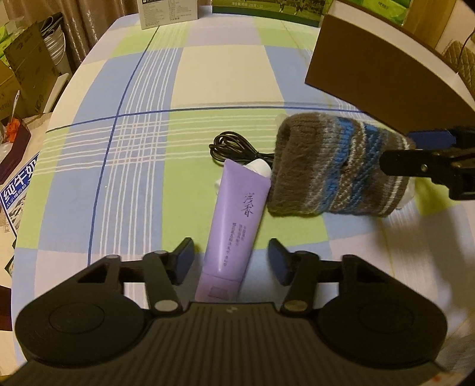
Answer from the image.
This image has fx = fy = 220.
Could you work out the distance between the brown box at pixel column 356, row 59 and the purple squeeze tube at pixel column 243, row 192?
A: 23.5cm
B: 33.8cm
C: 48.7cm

A: 23.5cm

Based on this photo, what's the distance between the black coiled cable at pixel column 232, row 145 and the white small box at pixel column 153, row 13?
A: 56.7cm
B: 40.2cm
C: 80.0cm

B: 40.2cm

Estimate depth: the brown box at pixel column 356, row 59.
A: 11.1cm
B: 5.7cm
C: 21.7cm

C: 21.7cm

